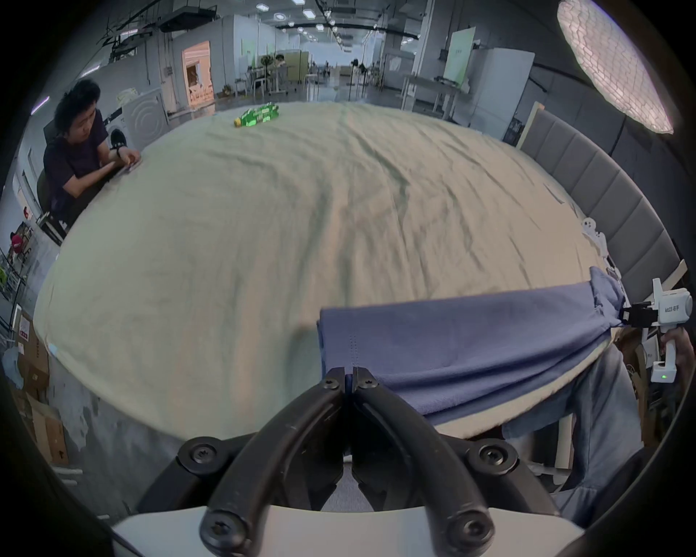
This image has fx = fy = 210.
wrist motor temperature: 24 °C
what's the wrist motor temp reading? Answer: 24 °C
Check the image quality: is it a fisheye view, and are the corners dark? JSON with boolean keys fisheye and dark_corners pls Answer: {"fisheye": true, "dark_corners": true}
Quick one: the shirt at (x=451, y=351) or the spot at pixel (x=418, y=212), which is farther out from the camera? Answer: The spot at pixel (x=418, y=212) is farther.
The spot at pixel (x=522, y=283) and the spot at pixel (x=506, y=386): which of them is farther from the lens? Answer: The spot at pixel (x=522, y=283) is further.
The spot at pixel (x=445, y=147) from the spot at pixel (x=313, y=294), distance? Answer: Estimated: 57.6 centimetres.
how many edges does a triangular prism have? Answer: 9 edges
Q: distance between the shirt at (x=451, y=351) and the spot at pixel (x=522, y=283)? Answer: Approximately 18.0 centimetres.
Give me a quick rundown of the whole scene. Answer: A fisheye view over a large bed with a light sheet, with a folded blue-purple cloth lying near the gripper and a second white and black gripper holding its right end. A person in a dark top sits at the left edge of the bed, and a green toy-like object lies near the far edge. Behind is a big open indoor workspace with ceiling lights and scattered furniture.
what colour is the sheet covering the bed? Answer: Pale beige-green
